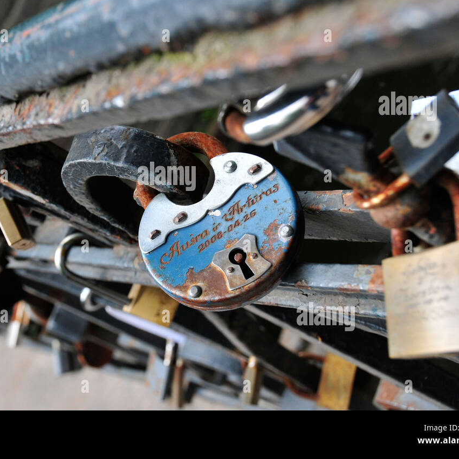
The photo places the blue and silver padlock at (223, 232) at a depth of 386 millimeters.
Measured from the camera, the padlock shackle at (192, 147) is 420 millimeters away.
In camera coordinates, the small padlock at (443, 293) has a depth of 297 millimeters.
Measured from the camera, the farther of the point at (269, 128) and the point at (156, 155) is the point at (156, 155).
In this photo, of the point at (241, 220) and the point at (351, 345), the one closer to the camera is the point at (241, 220).
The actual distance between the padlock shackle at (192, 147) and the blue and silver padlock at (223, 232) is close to 56 millimeters.
